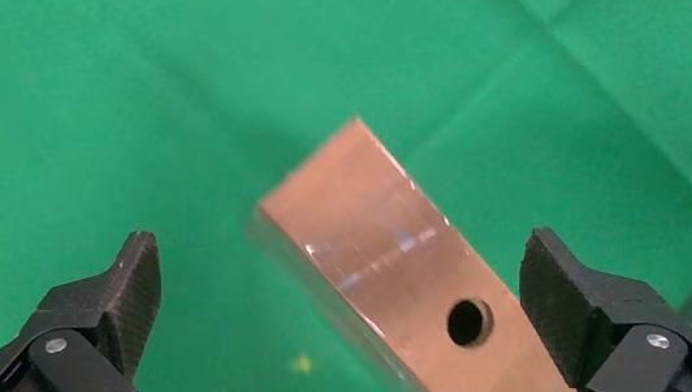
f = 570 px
From the camera, how far is the surface at (172,126)?

The depth is 41.6 cm.

Distance between the surface at (44,111) and the surface at (453,150) please

They're about 31.5 cm apart.

How far away does the surface at (21,48) sit from the point where this was shot?

It's roughly 38.6 cm from the lens.

Tell me the distance between the camera and the surface at (29,210).

It's 38.8 cm away.

is the surface at (453,150) behind the surface at (44,111) depth-wise

yes

What's the z-distance of the surface at (34,98) from the camera?

The camera is 38.9 cm from the surface at (34,98).

Calculate the distance from the surface at (626,175) to the surface at (29,210).

Looks like 49.1 cm.

